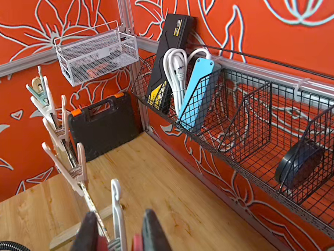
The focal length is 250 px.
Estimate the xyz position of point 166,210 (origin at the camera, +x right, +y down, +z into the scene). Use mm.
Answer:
(-11, 226, 785)

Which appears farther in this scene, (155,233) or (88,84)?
(88,84)

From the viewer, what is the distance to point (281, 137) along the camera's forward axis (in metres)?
0.575

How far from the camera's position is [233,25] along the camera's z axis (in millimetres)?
544

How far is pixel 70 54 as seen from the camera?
2.643 feet

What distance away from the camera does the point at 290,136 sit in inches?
22.05

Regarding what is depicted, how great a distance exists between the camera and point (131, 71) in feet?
3.289

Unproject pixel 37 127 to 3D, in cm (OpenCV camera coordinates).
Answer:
(-49.0, 0.9, 87.0)

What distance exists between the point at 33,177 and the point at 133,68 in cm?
56.8

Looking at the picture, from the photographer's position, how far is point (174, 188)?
0.847 metres

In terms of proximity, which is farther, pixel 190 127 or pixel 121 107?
pixel 121 107

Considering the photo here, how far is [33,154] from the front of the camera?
2.967 feet

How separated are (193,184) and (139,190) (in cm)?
17.5

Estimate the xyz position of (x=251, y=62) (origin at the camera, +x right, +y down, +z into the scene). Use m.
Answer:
(0.174, -0.128, 0.550)

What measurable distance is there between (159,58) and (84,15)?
36.3 cm

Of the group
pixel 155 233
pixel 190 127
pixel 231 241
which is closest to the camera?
pixel 155 233

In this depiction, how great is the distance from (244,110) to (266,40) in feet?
0.553

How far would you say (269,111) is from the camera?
0.529 metres

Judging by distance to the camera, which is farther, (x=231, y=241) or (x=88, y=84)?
(x=88, y=84)

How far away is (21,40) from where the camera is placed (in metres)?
0.721

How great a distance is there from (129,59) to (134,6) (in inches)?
7.49

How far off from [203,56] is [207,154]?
1.106 ft

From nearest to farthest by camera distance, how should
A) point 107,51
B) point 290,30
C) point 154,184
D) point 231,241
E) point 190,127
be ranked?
point 290,30 < point 190,127 < point 231,241 < point 107,51 < point 154,184
